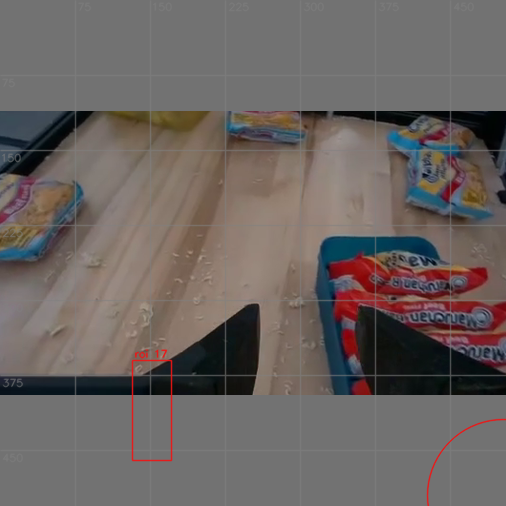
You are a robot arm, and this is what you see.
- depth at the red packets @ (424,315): 0.238 meters
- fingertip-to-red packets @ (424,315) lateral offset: Right by 0.098 meters
